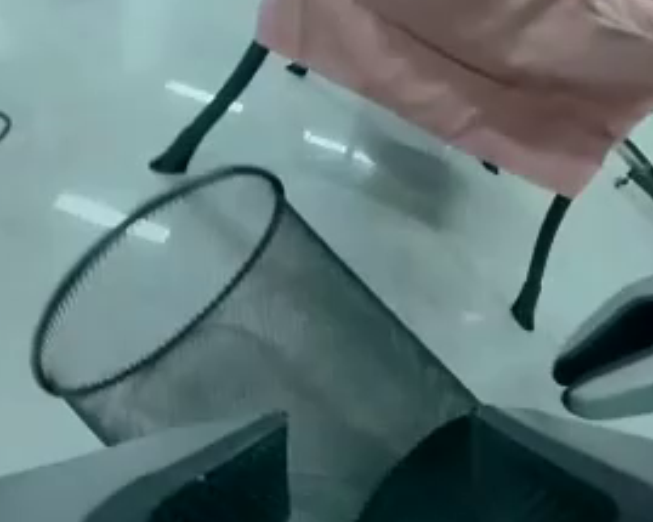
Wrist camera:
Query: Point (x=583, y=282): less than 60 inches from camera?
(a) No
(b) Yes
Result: b
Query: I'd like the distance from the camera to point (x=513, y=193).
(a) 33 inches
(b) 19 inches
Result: a
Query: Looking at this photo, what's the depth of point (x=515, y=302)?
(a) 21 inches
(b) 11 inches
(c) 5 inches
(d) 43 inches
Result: a
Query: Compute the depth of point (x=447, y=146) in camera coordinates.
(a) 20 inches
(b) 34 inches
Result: b
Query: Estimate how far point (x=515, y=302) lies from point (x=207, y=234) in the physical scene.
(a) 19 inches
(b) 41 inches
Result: a
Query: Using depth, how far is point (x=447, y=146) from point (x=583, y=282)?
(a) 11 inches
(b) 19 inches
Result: b
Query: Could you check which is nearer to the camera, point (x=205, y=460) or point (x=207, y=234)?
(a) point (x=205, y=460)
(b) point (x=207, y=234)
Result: a
